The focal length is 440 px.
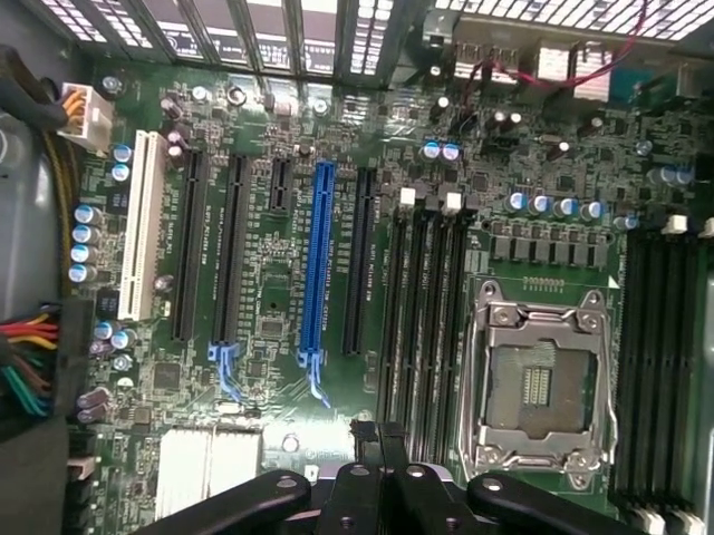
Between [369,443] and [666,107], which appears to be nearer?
[369,443]

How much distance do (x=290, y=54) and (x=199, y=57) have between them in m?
0.045

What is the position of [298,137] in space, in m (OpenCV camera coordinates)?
(-0.028, -0.067, 0.216)

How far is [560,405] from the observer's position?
0.726ft

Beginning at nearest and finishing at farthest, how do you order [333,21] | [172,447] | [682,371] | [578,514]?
[578,514] < [333,21] < [172,447] < [682,371]

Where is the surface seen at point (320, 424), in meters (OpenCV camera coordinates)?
(-0.017, 0.074, 0.214)

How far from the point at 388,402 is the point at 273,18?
177 mm

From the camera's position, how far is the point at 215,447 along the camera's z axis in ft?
0.678

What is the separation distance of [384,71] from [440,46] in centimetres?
2.8

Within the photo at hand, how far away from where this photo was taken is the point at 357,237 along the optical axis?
0.707 feet

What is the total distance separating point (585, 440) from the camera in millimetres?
220

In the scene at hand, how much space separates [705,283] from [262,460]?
0.246m

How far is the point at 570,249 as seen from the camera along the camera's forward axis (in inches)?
8.66

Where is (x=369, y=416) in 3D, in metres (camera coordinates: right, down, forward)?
(0.007, 0.071, 0.215)

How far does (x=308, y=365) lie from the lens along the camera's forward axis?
0.212m

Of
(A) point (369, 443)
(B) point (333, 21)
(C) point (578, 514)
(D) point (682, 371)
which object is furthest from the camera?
(D) point (682, 371)

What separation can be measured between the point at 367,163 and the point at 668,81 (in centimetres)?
15.2

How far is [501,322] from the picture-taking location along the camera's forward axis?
0.715 feet

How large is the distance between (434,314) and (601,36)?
146mm

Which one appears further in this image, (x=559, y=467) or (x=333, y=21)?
(x=559, y=467)

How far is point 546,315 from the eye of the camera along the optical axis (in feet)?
0.720

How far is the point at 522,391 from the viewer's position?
22.0 cm

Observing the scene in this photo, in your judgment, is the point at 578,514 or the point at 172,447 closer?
the point at 578,514
